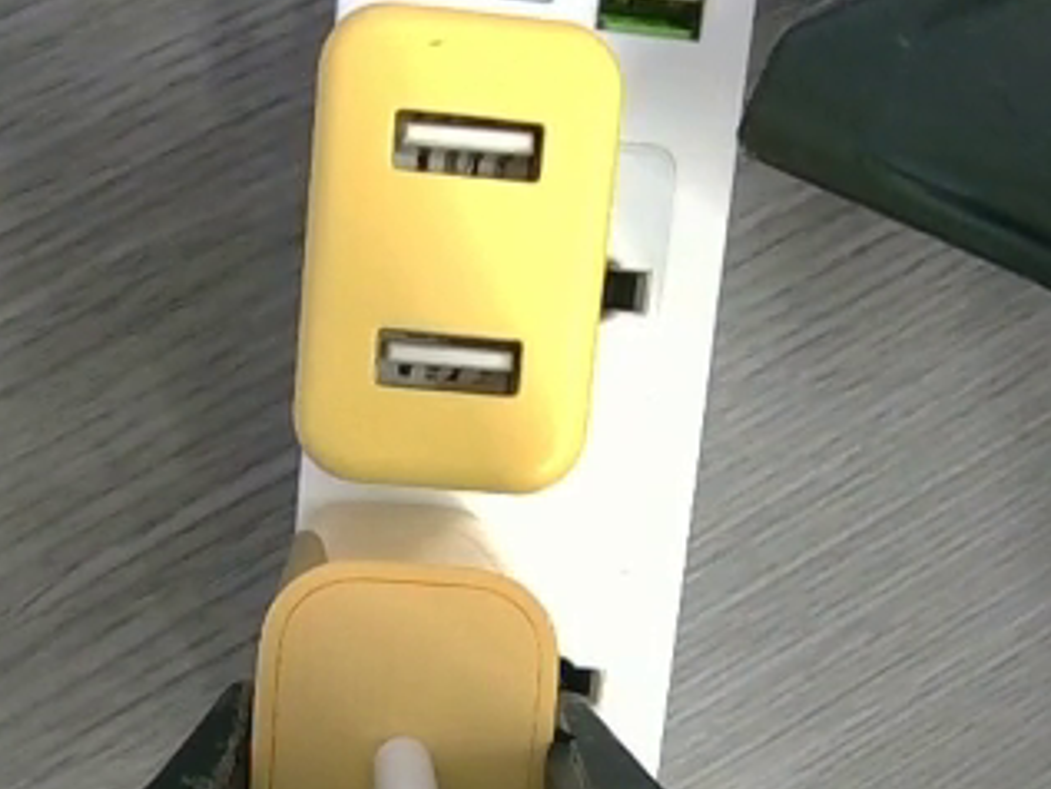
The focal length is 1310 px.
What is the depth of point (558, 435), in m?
0.12
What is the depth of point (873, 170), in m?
0.12
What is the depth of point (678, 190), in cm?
15.4
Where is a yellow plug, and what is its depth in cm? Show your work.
Pixel: (469, 127)
Opposite edges: (437, 484), (476, 15)
Size in the image = sqrt((476 - 437)**2 + (484 - 15)**2) = 471 px
Real size ~ 4.1 cm
Depth = focal length * real size / size in the image = 1310 * 4.1 / 471 = 11.4 cm
